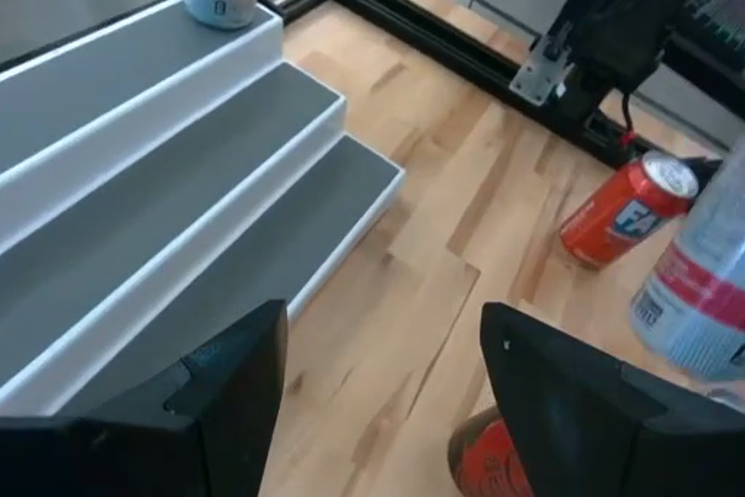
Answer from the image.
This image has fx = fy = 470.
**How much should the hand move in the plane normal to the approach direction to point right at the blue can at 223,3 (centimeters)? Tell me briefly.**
The gripper should go 10.2 centimeters left and 10.2 centimeters up.

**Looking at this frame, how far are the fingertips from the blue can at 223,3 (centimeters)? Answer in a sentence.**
The gap between the jaw tips and the blue can at 223,3 is about 33.6 centimeters.

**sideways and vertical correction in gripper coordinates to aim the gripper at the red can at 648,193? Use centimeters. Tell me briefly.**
Shift 25.9 centimeters right and 4.8 centimeters down.

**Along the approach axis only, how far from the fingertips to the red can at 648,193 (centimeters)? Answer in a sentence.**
In the gripper's forward direction, the gap from the tips to the red can at 648,193 measures 30.8 centimeters.

